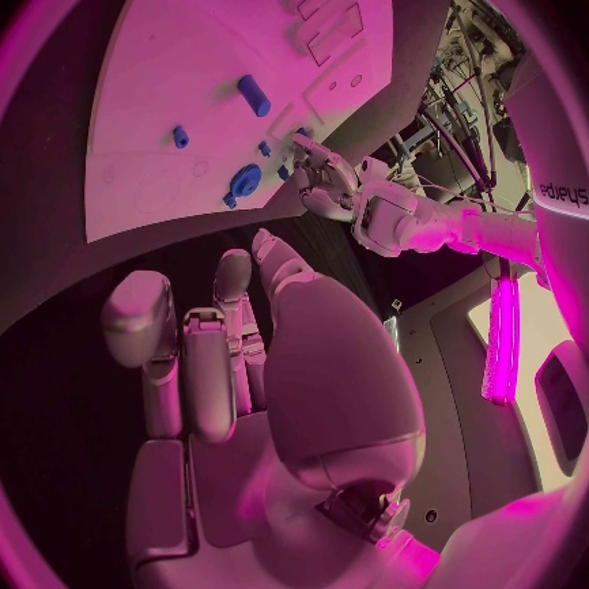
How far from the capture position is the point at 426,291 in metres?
2.844

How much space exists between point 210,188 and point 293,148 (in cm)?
16.7

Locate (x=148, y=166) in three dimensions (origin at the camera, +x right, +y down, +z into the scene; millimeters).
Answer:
(-153, -112, 139)

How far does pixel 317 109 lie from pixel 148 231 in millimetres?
308

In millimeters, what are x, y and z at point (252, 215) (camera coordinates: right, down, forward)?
(-115, -176, 482)

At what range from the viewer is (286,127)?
0.240 meters

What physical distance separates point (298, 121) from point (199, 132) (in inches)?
6.34

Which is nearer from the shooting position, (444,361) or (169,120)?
(169,120)

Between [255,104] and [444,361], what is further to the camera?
[444,361]

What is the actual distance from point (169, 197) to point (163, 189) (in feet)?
0.065

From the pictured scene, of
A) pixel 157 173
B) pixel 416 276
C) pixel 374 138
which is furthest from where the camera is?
pixel 416 276

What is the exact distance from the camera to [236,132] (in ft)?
0.635

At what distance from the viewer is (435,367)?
6.256 feet

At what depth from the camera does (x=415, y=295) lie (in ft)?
9.698

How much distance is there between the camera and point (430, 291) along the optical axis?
9.208 ft

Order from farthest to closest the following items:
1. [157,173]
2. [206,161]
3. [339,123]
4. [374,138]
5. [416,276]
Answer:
[416,276] → [374,138] → [339,123] → [206,161] → [157,173]

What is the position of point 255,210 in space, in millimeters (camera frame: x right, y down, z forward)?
(-103, -181, 463)

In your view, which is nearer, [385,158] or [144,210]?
[144,210]

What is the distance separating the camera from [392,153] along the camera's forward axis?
149.2 cm

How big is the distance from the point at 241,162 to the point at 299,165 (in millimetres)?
110

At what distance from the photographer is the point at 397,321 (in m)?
2.992

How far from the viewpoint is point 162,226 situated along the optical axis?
0.238m

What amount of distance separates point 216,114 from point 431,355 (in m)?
2.854
